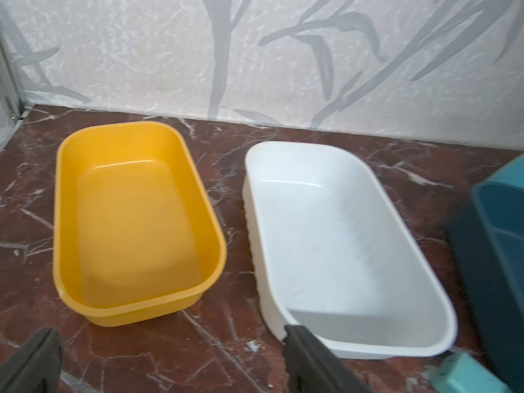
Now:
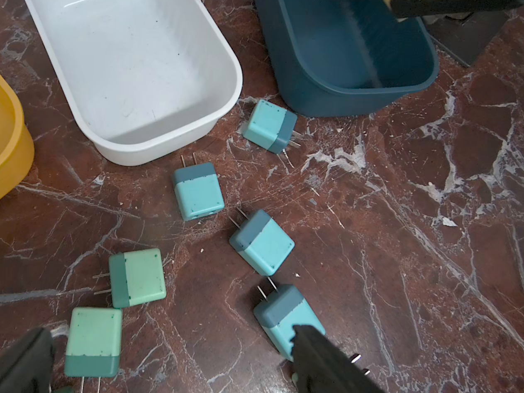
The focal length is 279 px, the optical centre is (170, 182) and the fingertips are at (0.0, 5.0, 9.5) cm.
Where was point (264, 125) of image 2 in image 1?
[472, 392]
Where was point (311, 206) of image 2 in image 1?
out of view
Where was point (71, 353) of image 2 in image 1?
out of view
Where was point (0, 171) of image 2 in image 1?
[191, 297]
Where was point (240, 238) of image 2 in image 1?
out of view
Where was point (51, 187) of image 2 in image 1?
[207, 327]
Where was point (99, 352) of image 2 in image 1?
out of view
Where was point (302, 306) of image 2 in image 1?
out of view
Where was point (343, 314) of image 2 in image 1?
out of view
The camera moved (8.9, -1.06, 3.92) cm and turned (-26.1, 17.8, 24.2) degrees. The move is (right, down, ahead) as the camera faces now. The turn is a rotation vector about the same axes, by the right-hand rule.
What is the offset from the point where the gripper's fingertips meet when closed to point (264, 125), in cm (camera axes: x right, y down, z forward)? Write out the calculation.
In image 1: (472, 392)
Lens distortion: small
With the camera's turn undone = (472, 392) rotated by (26.1, -17.8, -24.2) degrees = (327, 135)
Shift in x = 327 − 264 = 63 px
Pixels from centre = 327 − 170 = 157 px
Depth = (focal length × move right − pixels from centre × move ahead) / shift = (279 × 8.9 − 157 × 3.92) / 63 = (2483.1 − 615.44) / 63 = 1867.66 / 63 = 29.6 cm
Right of the camera ≈ 9.9 cm
Down from the camera ≈ -5.6 cm
From the fingertips = (right, down, depth) − fingertips = (9.9, -5.6, 29.6) − (0.0, 5.0, 9.5) = (9.9, -10.6, 20.1) cm
Between the fingers? no
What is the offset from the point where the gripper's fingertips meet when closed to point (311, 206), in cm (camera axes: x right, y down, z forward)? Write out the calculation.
In image 1: out of view, so can't triangulate
Depth by eye ≈ 30.3 cm
Right of the camera ≈ 15.2 cm
Down from the camera ≈ 2.5 cm
From the fingertips = (right, down, depth) − fingertips = (15.2, 2.5, 30.3) − (0.0, 5.0, 9.5) = (15.2, -2.5, 20.8) cm
Between the fingers? no
